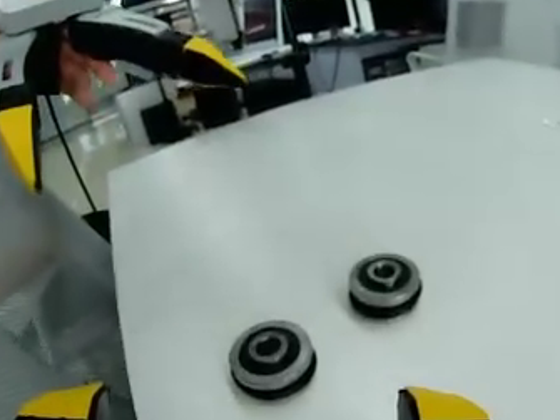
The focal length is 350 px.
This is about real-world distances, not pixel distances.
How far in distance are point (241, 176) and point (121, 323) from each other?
0.239m

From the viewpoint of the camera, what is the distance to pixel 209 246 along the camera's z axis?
0.966 feet

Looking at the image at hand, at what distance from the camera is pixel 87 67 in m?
0.214

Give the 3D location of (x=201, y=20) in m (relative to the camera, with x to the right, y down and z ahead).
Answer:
(-1.138, -2.867, 4.702)

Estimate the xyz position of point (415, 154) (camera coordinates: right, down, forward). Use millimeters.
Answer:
(154, -62, 376)

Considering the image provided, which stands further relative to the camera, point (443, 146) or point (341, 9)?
point (341, 9)

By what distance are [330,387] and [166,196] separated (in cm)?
32.0

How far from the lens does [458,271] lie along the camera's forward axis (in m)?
0.206

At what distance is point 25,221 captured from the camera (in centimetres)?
25.6

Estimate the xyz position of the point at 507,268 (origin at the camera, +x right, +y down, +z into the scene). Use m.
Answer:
(0.150, 0.037, 0.195)

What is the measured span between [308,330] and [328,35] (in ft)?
9.333

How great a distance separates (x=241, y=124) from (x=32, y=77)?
1.602ft

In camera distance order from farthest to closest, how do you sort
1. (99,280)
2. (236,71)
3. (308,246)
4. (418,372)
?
(99,280) → (308,246) → (236,71) → (418,372)

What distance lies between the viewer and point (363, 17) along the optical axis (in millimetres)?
3607

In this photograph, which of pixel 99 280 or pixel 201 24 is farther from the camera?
pixel 201 24

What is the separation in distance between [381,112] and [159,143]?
11.494 ft

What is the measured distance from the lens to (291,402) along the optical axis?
0.503 feet

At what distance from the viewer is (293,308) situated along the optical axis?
0.694 feet

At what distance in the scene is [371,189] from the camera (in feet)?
1.063

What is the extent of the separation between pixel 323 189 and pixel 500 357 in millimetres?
232

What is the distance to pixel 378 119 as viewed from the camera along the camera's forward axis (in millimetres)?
511

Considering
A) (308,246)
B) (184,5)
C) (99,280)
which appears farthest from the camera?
(184,5)

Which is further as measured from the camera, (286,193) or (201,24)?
(201,24)
